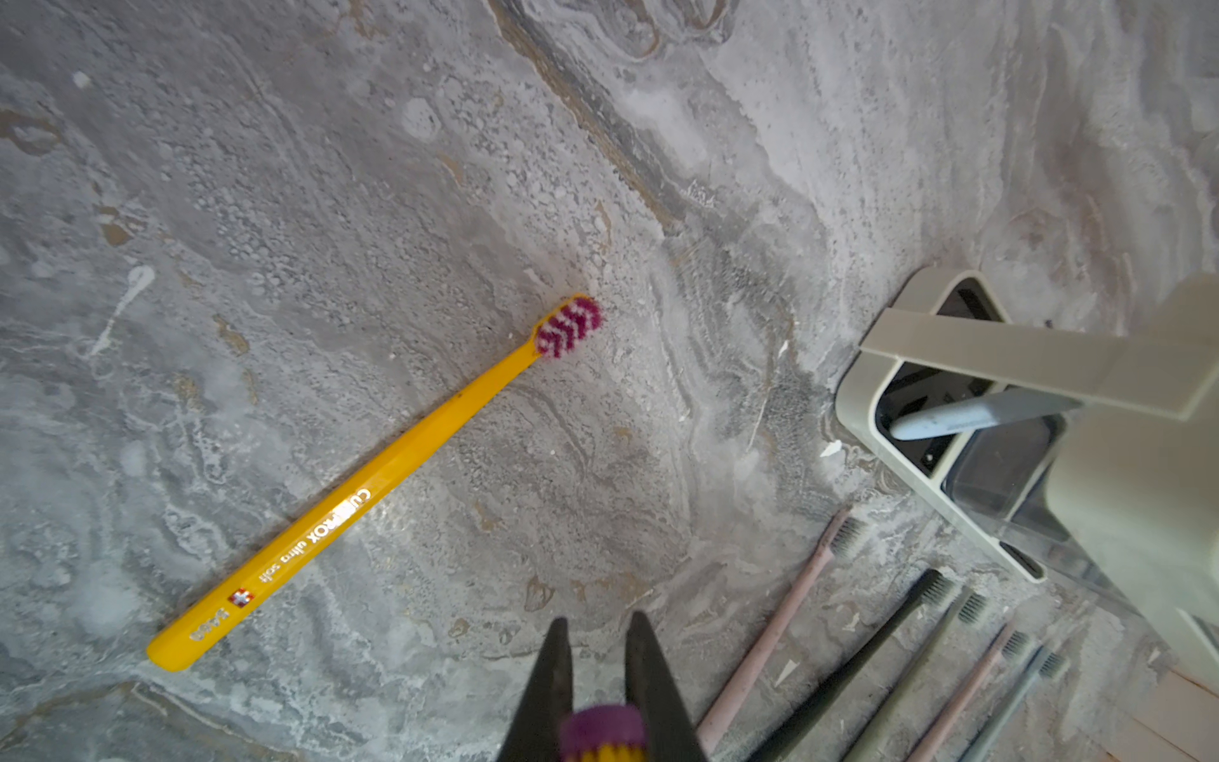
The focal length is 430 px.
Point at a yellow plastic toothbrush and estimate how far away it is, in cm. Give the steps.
Location: (355, 489)
Edges: (157, 665), (595, 301)
Size in pixels = sqrt((595 - 157)**2 + (665 - 301)**2) = 570 px
Actual size ~ 17.5 cm
Depth = focal length * actual size / size in pixels = 430 * 17.5 / 570 = 13.2 cm
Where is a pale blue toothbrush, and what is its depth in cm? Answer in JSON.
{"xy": [976, 416], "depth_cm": 16.7}
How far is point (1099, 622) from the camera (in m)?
0.36
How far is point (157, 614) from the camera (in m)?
0.14
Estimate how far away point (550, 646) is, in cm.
8.4
